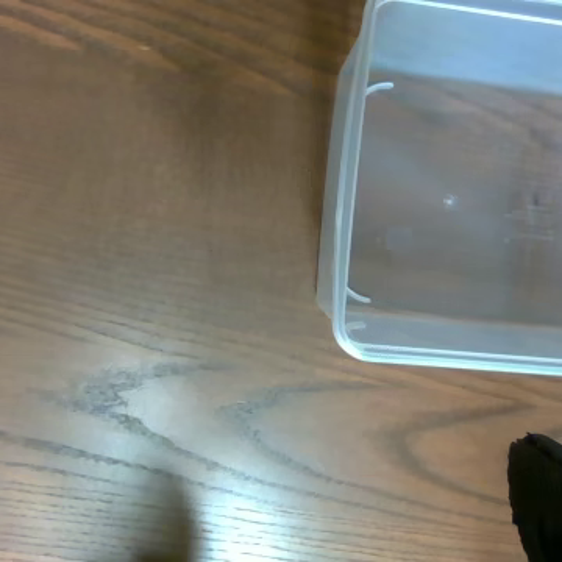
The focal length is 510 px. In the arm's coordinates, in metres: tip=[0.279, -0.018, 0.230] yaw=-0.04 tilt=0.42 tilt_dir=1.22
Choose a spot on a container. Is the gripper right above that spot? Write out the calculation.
Container: pixel (540, 224)
Spot straight below the gripper: (216, 310)
Offset right in the image: about 0.226 m
Offset up in the image: about 0.061 m
Image right, in the arm's axes = (cos(yaw), sin(yaw)) = (cos(-0.04), sin(-0.04)) = (0.999, -0.040)
Image up, in the arm's axes = (-sin(yaw), cos(yaw)) = (0.040, 0.999)
Move = offset right * image right + offset up * image up = 0.226 * (0.999, -0.040) + 0.061 * (0.040, 0.999) = (0.228, 0.052) m
New position = tip + move = (0.279, -0.018) + (0.228, 0.052) = (0.507, 0.034) m
Length of the move = sqrt(0.228^2 + 0.052^2) = 0.234 m
Lined up (within 0.02 m)? 0.234 >= 0.02, so no
